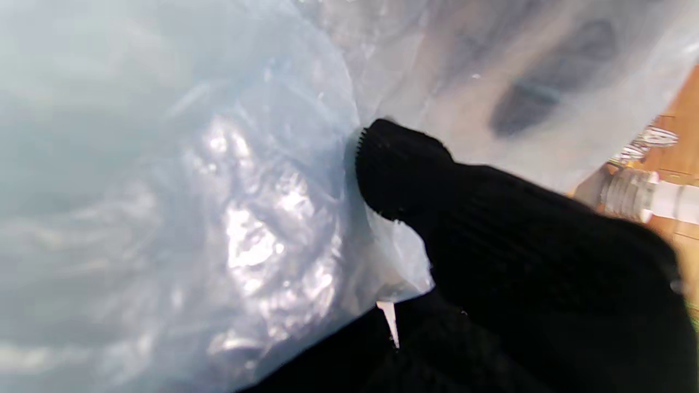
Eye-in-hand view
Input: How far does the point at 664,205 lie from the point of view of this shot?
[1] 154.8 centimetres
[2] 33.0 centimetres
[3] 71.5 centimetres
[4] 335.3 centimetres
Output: 2
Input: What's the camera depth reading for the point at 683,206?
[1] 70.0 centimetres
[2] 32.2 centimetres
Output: 2
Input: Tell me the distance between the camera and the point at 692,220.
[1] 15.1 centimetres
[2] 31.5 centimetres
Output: 2
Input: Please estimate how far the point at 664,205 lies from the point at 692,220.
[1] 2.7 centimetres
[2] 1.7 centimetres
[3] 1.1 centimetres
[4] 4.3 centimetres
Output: 1
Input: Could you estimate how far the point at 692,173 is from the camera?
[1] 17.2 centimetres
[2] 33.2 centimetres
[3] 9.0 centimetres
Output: 2
